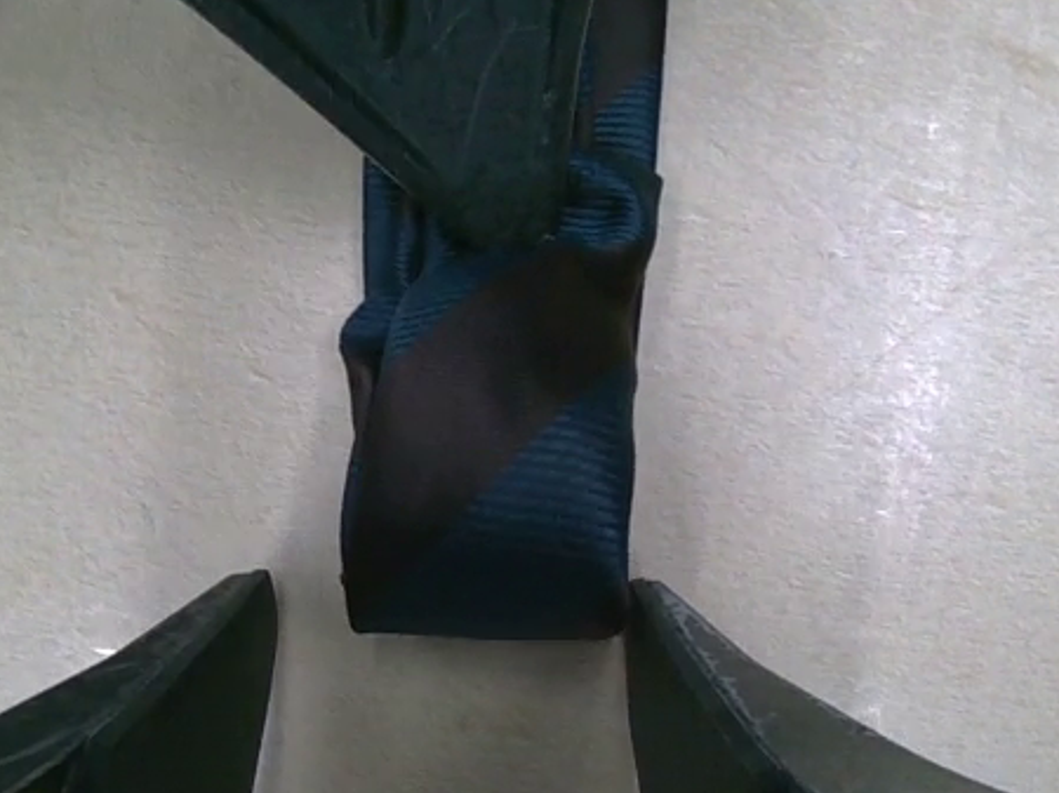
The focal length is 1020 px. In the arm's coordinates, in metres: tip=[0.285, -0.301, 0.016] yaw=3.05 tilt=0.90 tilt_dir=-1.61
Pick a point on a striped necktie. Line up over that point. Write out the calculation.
Striped necktie: at (488, 342)
Spot straight below the gripper: (447, 602)
Error right in the image ≈ 0.007 m
Error up in the image ≈ 0.035 m
Image right, in the arm's axes = (cos(yaw), sin(yaw)) = (cos(3.05), sin(3.05)) = (-0.996, 0.091)
Image up, in the arm's axes = (-sin(yaw), cos(yaw)) = (-0.091, -0.996)
Move = error right · image right + error up · image up = 0.007 · (-0.996, 0.091) + 0.035 · (-0.091, -0.996) = (-0.010, -0.034) m
Target = tip + move = (0.285, -0.301) + (-0.010, -0.034) = (0.275, -0.335) m
Distance to move = √((-0.010)² + (-0.034)²) = 0.035 m
Lined up already (within 0.02 m)? 0.035 ≥ 0.02, so no
